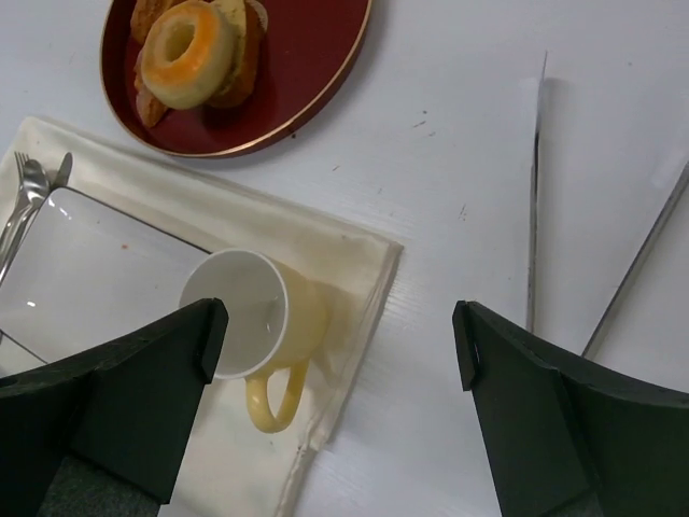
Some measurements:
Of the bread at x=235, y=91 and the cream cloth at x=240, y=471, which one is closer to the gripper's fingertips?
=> cream cloth
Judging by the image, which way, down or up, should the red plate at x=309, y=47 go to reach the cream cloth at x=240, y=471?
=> down
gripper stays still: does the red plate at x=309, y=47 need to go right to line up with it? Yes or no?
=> Yes
